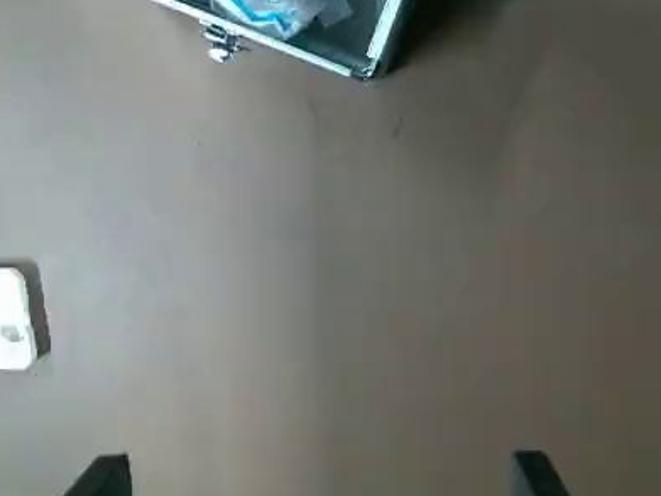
the spot at x=389, y=329 distance from viewpoint	65.7 centimetres
measured depth of the spot at x=213, y=454	72.6 centimetres
the spot at x=389, y=329 distance from the spot at x=328, y=259	9.3 centimetres
